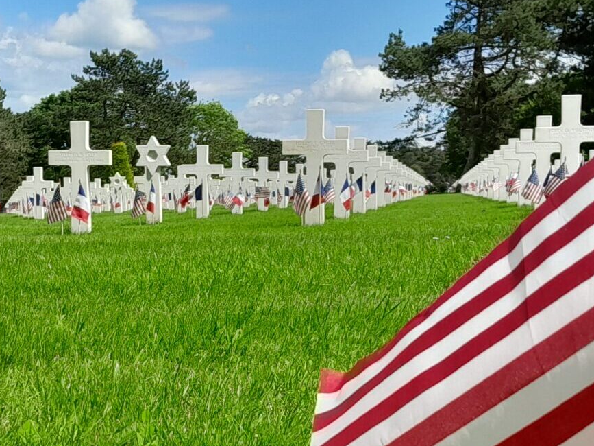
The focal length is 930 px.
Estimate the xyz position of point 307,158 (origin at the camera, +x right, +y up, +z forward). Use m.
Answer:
(0.19, 1.42, 21.13)

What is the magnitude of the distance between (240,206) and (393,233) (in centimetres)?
1922

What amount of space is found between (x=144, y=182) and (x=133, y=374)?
88.2 feet

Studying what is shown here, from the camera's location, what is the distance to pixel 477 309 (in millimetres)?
2108

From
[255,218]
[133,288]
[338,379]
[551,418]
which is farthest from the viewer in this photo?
[255,218]

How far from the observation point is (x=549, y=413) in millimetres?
1861

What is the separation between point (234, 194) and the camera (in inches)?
1615

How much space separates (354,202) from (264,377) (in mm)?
25986

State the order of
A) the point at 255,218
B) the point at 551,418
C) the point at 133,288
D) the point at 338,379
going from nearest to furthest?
1. the point at 551,418
2. the point at 338,379
3. the point at 133,288
4. the point at 255,218

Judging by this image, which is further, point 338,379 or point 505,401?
point 338,379

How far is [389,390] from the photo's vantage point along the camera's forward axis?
2201mm

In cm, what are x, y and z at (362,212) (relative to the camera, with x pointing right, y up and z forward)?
(203, 30, 3077)

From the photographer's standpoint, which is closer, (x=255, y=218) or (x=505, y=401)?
(x=505, y=401)

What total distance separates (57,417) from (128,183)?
181ft

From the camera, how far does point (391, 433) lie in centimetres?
209

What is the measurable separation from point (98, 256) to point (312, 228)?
694 cm

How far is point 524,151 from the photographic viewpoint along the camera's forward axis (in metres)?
34.4

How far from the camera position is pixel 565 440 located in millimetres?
1848

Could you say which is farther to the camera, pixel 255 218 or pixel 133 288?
pixel 255 218

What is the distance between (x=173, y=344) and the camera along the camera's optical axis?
5.82m

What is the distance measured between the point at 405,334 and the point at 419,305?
480cm

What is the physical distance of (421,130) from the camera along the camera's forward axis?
243ft

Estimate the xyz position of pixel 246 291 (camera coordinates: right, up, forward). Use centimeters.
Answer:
(-44, -60, 797)
